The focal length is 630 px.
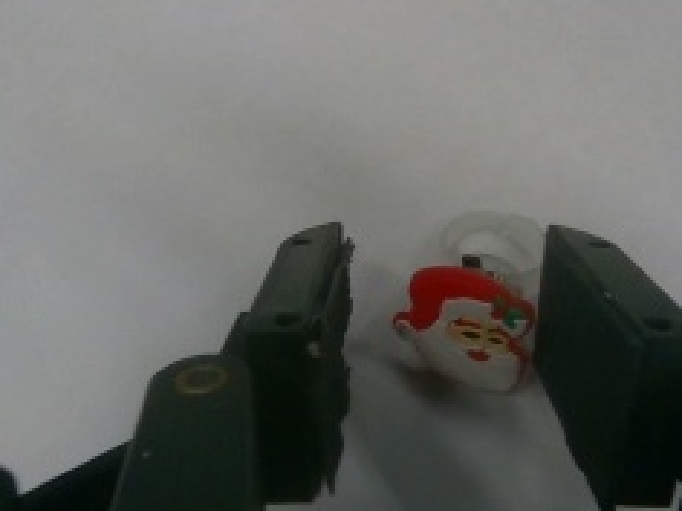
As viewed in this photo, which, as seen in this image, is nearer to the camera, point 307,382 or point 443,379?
point 307,382

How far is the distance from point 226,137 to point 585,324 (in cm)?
8.8

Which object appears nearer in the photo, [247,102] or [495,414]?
[495,414]

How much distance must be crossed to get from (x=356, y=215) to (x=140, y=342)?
0.048 meters

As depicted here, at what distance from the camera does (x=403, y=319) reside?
95 millimetres

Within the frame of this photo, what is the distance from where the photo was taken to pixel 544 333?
8.8 centimetres

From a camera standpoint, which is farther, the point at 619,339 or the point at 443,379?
the point at 443,379

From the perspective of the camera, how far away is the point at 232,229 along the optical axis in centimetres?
12.7

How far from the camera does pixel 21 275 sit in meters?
0.125

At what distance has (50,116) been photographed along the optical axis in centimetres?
14.1

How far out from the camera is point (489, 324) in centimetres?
9.3

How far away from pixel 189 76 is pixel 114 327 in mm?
60

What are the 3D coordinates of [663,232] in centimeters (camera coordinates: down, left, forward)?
(-0.5, -6.5, 12.3)

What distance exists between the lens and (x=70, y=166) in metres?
0.135

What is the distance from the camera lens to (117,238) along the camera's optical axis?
12.8cm

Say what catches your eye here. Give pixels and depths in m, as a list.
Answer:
- white worktop (59, 73): 0.146 m

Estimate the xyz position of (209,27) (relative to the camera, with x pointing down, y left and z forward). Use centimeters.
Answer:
(-5.4, 3.1, 15.0)

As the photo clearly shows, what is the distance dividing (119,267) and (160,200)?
0.63 inches
